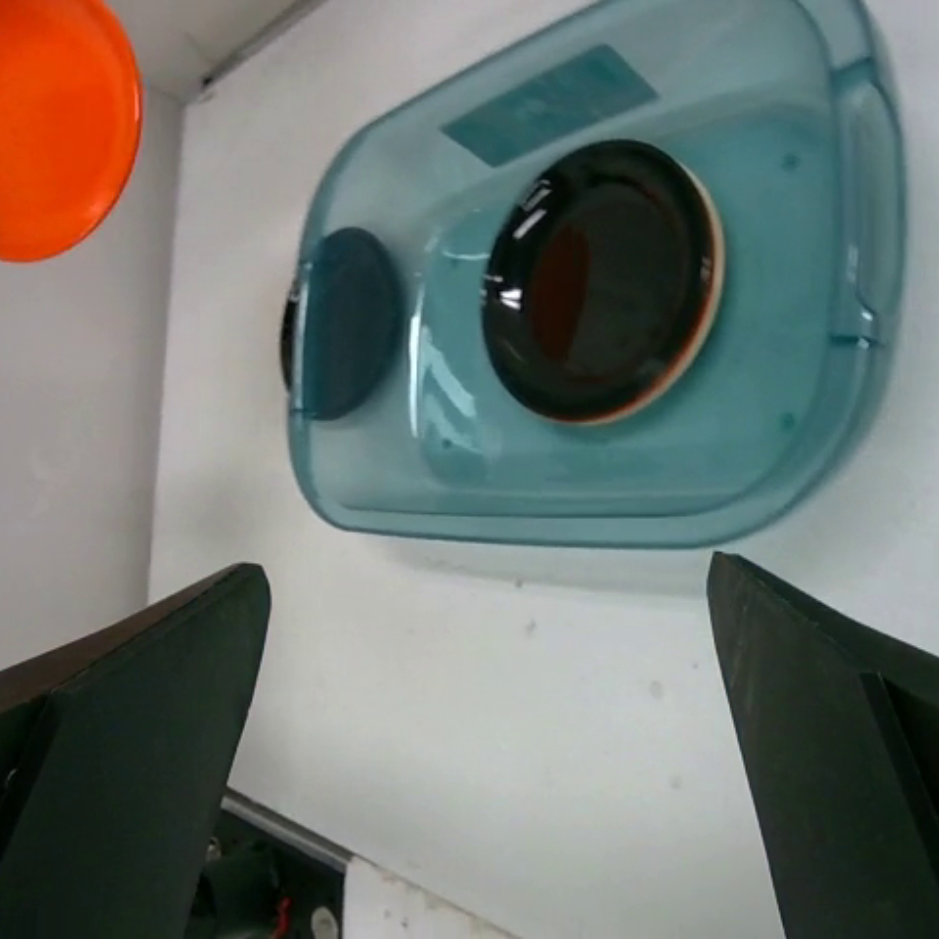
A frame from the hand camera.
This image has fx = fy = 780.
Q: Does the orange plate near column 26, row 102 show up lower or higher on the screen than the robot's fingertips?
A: Higher
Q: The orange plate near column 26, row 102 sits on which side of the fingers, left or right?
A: Left
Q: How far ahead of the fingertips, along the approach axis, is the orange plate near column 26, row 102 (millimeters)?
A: 330 mm
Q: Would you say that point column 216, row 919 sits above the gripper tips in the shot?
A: No
